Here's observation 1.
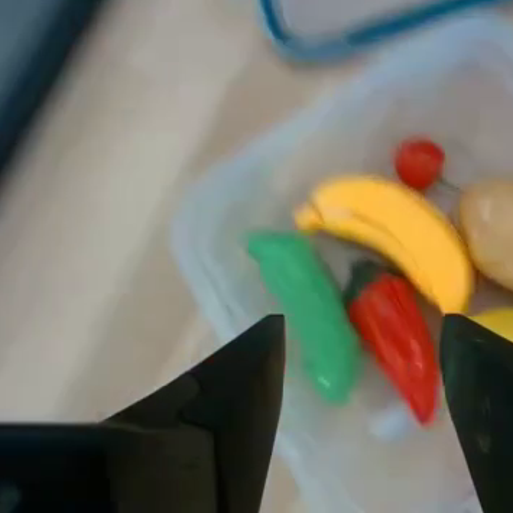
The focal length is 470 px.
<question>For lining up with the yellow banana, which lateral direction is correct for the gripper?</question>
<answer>right</answer>
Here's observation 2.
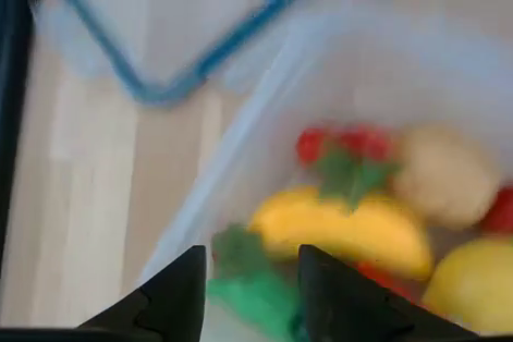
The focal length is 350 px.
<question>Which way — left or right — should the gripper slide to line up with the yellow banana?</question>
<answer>right</answer>
